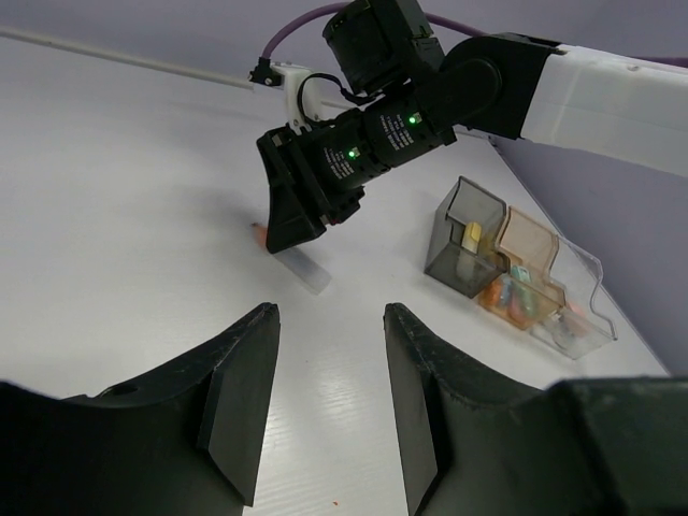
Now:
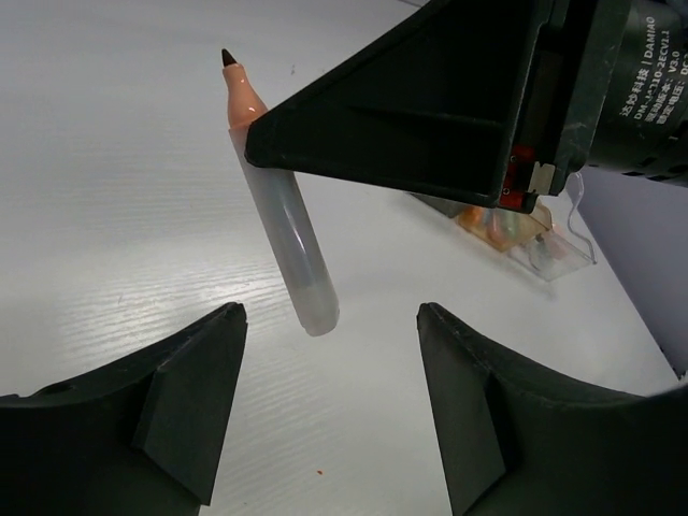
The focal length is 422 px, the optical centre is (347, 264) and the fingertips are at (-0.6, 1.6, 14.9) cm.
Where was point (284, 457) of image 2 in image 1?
[306, 484]
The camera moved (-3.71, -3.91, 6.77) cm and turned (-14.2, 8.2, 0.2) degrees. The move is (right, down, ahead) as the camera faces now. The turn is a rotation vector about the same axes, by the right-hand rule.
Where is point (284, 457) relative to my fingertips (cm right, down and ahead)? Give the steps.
Same point in image 1: (306, 484)
Lens distortion: small
Corrected for the turn = (306, 484) rotated by (14.2, -8.2, -0.2) degrees = (251, 368)
Shift in y = 368 - 457 = -89 px
Pixels from centre = 368 - 264 = 104 px
Depth = (focal length × move down - pixels from centre × move ahead) / shift = (422 × (-3.91) - 104 × 6.77) / (-89) = (-1650.02 - 704.08) / (-89) = -2354.1 / (-89) = 26.5 cm
Right of the camera = (x - centre x) × depth / focal length = (284 - 347) × 26.5 / 422 = -4.0 cm
Down from the camera = (y - centre y) × depth / focal length = (457 - 264) × 26.5 / 422 = 12.1 cm
Offset = (right, down, depth) - fingertips = (-4.0, 12.1, 26.5) - (-0.6, 1.6, 14.9) = (-3.4, 10.5, 11.6) cm
Between the fingers? no
